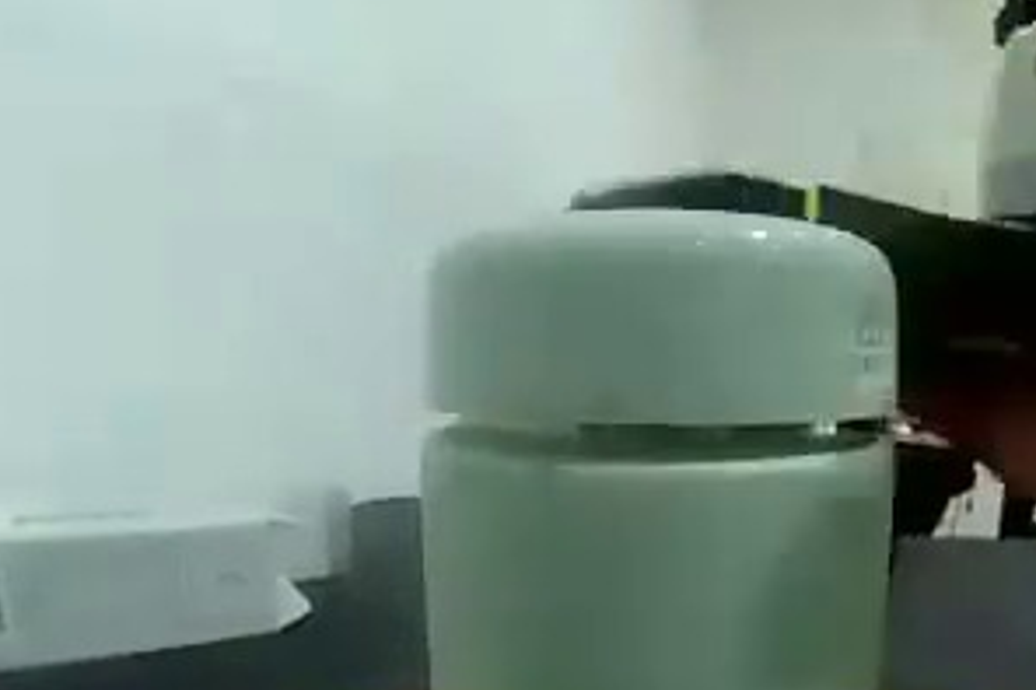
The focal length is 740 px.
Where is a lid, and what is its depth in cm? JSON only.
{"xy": [586, 316], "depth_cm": 6.7}
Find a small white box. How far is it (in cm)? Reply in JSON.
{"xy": [40, 586], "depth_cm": 25.3}
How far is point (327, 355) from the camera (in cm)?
64.9
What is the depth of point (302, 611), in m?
0.371
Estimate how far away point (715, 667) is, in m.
0.069
